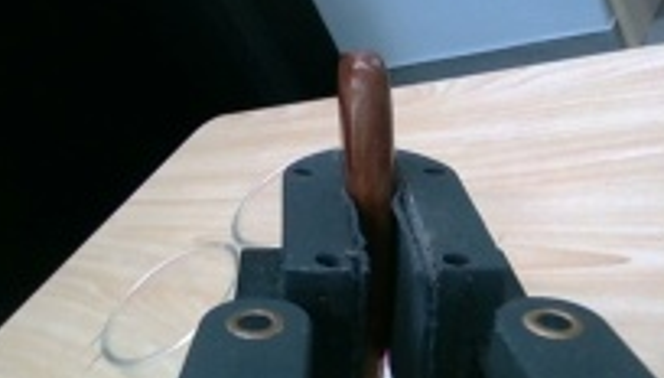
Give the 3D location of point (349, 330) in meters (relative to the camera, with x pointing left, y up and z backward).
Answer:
(-0.002, -0.016, -0.082)

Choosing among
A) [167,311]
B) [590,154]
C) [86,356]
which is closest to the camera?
[167,311]

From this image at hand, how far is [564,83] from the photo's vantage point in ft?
1.519

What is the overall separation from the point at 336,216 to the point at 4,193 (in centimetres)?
147.4

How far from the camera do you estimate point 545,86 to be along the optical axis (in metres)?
0.472

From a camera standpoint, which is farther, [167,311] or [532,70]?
[532,70]

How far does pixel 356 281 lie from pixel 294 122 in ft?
1.819

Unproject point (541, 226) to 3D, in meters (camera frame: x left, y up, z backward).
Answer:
(-0.106, -0.019, -0.365)

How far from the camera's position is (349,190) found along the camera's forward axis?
0.328 feet

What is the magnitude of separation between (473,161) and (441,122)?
0.221 ft

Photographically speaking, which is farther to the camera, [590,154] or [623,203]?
[590,154]

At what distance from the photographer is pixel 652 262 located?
31.2cm

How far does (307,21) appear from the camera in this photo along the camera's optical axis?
167.0 centimetres

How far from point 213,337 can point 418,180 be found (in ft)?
0.143

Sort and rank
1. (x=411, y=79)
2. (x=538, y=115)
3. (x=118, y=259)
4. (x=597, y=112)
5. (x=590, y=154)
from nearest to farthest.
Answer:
(x=590, y=154), (x=597, y=112), (x=538, y=115), (x=118, y=259), (x=411, y=79)

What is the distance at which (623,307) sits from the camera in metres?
0.301

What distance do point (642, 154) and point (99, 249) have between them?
0.448m

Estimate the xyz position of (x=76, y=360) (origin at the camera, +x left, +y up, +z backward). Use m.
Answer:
(0.177, -0.118, -0.485)

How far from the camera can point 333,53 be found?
1.705 meters

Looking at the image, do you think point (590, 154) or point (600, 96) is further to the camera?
point (600, 96)

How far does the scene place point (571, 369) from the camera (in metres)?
0.066

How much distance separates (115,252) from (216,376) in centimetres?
55.8

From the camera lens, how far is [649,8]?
1.632 metres
